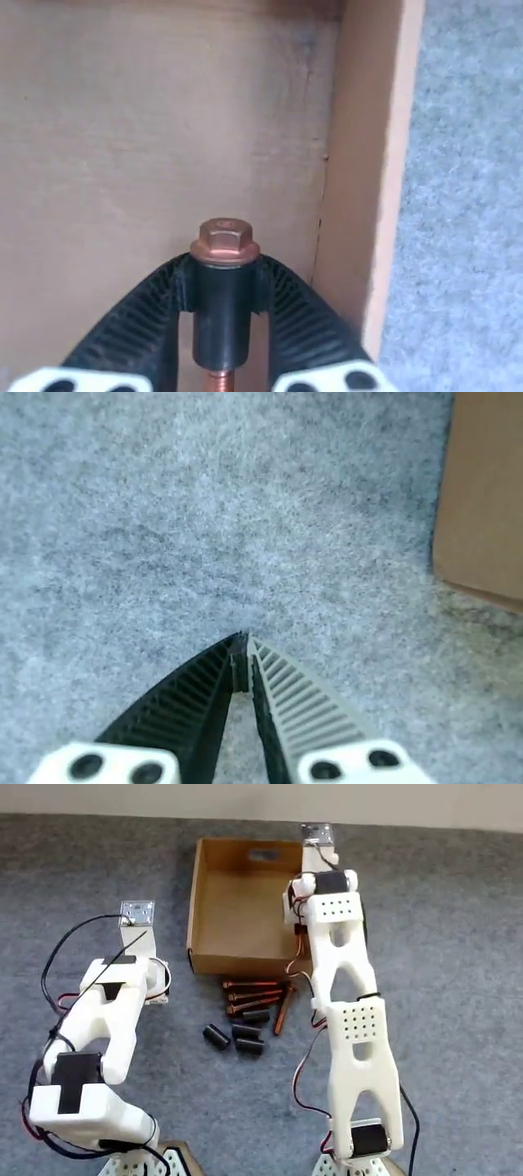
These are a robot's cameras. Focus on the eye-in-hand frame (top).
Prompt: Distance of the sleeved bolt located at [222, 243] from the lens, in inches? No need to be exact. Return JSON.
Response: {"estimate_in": 4}

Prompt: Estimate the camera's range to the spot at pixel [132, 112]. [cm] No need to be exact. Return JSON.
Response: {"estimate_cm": 15}

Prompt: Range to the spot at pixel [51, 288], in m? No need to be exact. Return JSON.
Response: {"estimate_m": 0.16}

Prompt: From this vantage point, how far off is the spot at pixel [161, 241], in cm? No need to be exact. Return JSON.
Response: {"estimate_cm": 16}

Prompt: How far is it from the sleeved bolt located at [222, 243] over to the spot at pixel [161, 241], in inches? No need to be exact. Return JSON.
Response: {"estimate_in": 2}

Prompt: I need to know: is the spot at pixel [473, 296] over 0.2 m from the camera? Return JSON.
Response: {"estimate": false}

